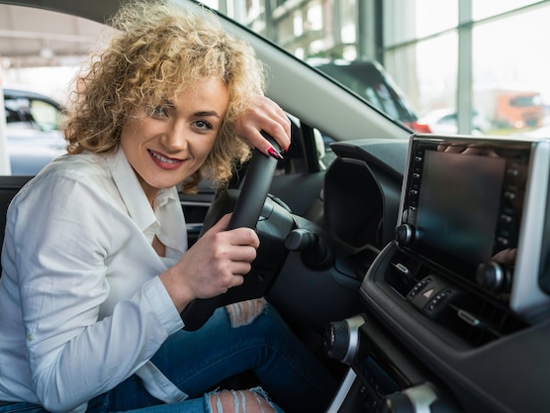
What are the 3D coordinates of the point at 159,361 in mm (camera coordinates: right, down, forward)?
(-254, 342, 1285)

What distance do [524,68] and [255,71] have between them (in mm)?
5390

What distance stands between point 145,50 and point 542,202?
78 centimetres

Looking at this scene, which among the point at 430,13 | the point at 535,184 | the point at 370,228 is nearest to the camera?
the point at 535,184

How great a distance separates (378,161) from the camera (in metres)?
1.20

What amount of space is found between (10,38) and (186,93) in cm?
1532

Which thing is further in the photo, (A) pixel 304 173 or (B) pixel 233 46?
(A) pixel 304 173

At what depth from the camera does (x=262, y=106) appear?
1209mm

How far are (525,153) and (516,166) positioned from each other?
0.08ft

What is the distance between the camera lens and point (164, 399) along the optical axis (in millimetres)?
1201

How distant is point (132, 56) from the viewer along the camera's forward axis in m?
1.15

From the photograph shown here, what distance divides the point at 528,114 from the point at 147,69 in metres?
5.90

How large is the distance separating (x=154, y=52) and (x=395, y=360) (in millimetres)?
705

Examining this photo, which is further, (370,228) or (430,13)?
(430,13)

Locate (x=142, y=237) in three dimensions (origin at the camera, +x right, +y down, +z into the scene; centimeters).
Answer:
(-25, 6, 108)

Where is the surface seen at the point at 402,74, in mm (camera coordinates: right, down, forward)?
(1917, -1985, 8854)

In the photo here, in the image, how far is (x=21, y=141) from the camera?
16.2 feet

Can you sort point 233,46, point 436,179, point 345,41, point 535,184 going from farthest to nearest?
point 345,41
point 233,46
point 436,179
point 535,184

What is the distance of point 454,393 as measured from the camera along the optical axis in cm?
78

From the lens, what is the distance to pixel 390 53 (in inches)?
363

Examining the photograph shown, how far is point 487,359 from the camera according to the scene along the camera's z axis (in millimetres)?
728

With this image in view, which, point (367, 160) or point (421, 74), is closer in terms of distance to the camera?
point (367, 160)

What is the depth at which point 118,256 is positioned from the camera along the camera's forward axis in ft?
3.58
